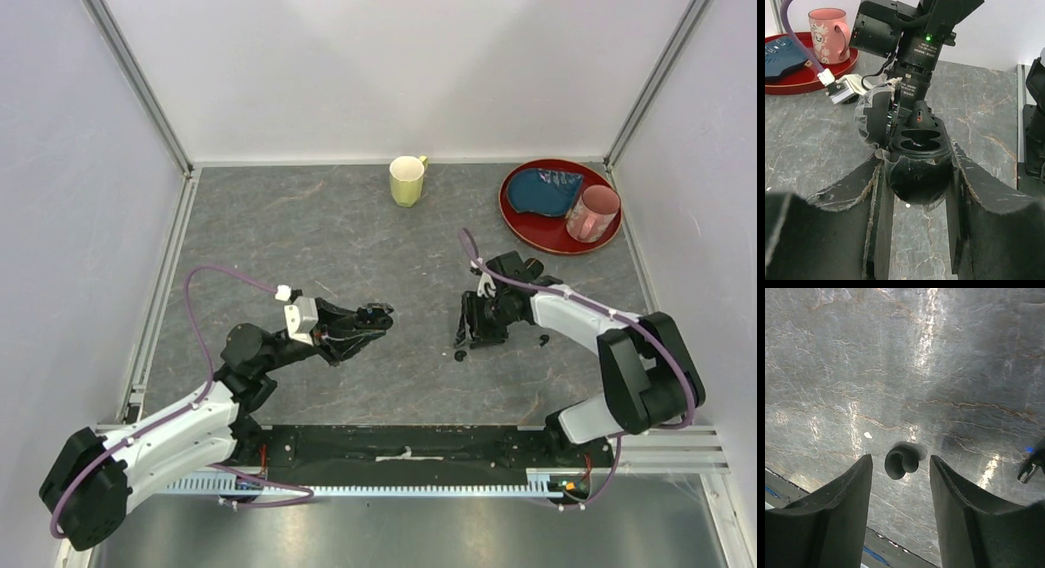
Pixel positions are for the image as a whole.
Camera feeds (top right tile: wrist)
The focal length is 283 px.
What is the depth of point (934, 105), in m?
0.599
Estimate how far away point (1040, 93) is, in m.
0.438
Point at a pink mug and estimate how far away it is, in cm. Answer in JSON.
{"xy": [828, 34], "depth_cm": 65.2}
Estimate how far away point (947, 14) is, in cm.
32.6
